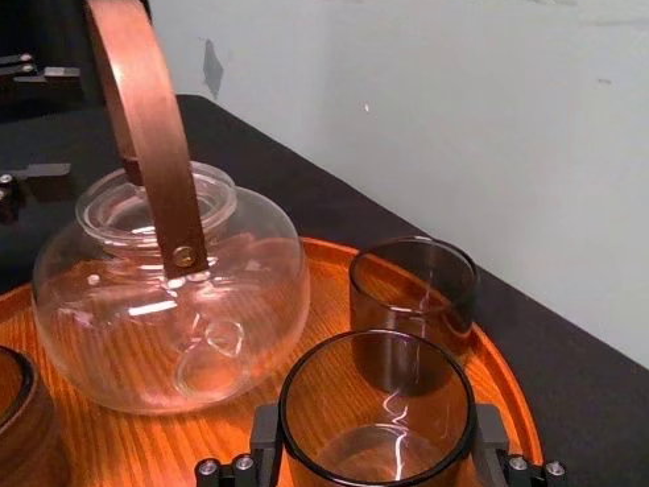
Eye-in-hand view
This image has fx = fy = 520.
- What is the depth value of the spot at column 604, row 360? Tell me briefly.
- It's roughly 0.300 m from the lens.
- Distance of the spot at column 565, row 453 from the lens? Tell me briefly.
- 0.245 m.
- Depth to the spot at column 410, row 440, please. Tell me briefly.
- I'd say 0.204 m.
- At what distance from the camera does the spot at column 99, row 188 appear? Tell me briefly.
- Its depth is about 0.277 m.
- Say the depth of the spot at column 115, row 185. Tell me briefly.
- Roughly 0.275 m from the viewpoint.
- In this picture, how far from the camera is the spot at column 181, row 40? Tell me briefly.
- I'd say 0.797 m.
